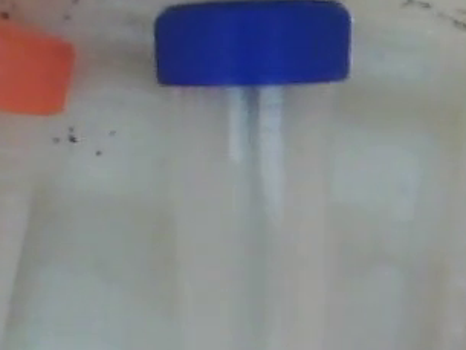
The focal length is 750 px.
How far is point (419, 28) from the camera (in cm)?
15.1
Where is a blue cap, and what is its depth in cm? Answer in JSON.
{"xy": [242, 42], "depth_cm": 12.7}
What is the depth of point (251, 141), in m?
0.16
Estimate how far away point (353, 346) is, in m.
0.17
